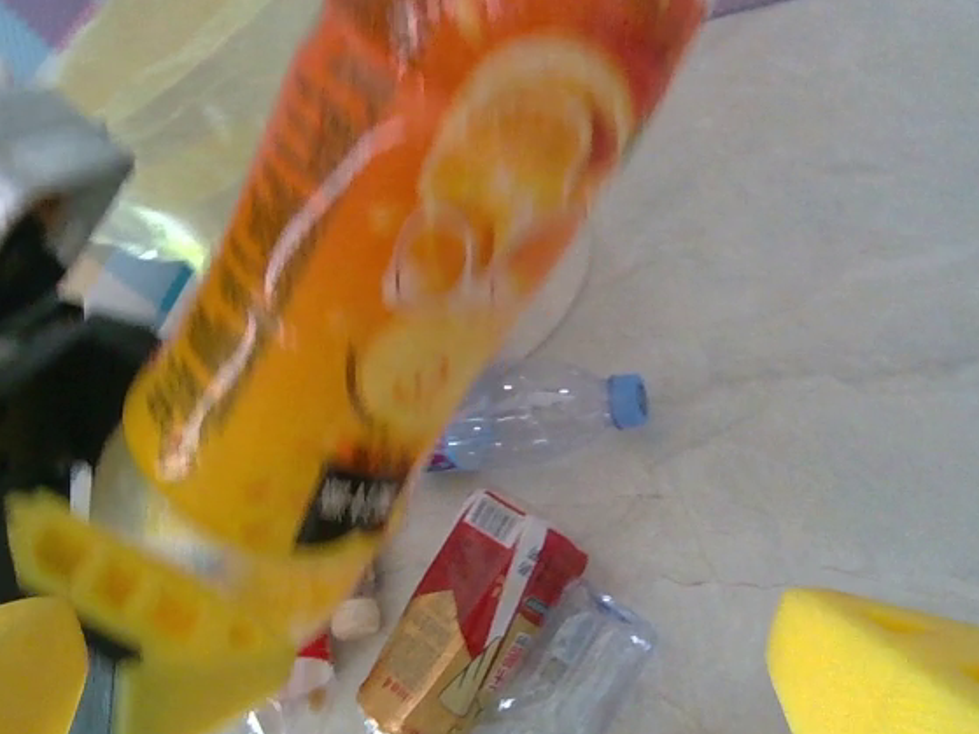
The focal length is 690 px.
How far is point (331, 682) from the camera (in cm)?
44.9
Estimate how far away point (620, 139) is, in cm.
10.7
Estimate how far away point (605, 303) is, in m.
0.49
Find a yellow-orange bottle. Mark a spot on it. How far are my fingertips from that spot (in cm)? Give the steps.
Where the fingertips would meet: at (423, 629), depth ~ 9.3 cm
Yellow-orange bottle: at (468, 88), depth ~ 9.9 cm
Forward = object depth - fingertip depth = 9.9 - 9.3 = 0.6 cm
Right of the fingertips ~ 0.7 cm
Down from the fingertips ~ -7.6 cm
Distance = sqrt(forward**2 + right**2 + down**2) = sqrt(0.6**2 + 0.7**2 + (-7.6)**2) = 7.7 cm
